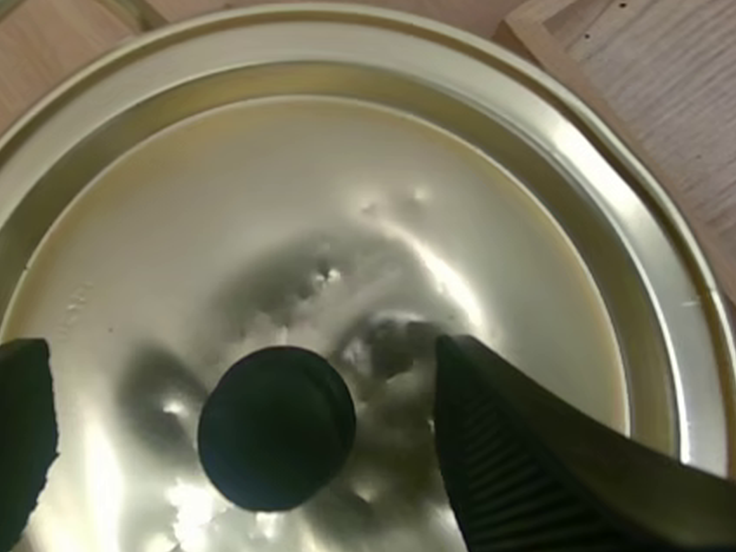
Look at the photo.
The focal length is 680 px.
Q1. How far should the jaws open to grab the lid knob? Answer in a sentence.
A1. The lid knob is approximately 3.0 cm in width.

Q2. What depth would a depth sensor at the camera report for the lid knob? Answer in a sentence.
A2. By my estimate, the lid knob is 10.9 cm from the camera.

